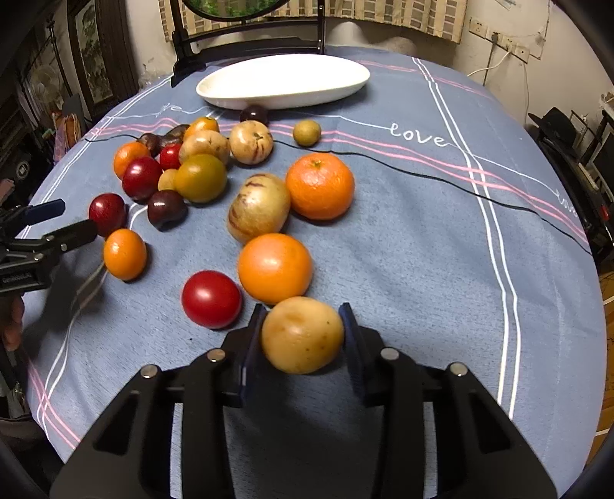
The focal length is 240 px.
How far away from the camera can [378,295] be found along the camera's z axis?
13.0 cm

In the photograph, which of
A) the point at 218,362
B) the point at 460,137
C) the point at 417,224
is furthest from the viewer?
the point at 460,137

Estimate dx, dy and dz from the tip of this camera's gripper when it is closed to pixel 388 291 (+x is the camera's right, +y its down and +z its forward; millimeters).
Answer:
(49, -12, 2)

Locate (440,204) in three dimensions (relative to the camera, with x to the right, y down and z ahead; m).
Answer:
(0.110, -0.037, 0.164)

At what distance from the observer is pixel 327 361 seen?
0.315ft

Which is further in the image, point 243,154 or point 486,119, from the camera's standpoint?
point 486,119

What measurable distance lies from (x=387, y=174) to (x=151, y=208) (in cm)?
19.1

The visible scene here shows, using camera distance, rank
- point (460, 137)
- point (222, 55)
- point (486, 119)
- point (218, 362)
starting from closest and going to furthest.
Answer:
1. point (218, 362)
2. point (460, 137)
3. point (486, 119)
4. point (222, 55)

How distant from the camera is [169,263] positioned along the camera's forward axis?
0.15 meters

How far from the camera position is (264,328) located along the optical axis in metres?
0.10

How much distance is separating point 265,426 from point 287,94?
276 mm

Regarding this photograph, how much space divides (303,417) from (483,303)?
5.06 inches

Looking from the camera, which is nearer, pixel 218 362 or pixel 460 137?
pixel 218 362

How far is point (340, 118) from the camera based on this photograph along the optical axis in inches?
9.30

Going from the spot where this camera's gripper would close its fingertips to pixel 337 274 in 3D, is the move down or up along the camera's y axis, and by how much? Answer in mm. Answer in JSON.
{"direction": "up", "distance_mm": 22}

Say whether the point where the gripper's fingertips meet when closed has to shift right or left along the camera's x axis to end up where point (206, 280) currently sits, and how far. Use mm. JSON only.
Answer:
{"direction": "left", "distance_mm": 51}

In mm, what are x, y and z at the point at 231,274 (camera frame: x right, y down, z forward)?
(-45, 15, 142)

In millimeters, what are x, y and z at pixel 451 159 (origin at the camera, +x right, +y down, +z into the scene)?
(149, -93, 192)

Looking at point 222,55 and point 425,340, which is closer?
point 425,340

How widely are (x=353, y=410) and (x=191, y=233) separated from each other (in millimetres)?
156

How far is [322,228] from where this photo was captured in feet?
0.52

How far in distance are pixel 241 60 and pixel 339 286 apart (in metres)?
0.63

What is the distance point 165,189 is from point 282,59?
0.37 meters

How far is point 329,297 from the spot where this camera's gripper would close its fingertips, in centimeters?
1.7

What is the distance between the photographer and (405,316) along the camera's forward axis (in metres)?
0.12

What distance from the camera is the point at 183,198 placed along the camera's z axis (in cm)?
17.3

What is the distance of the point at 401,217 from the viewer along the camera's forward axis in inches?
6.20
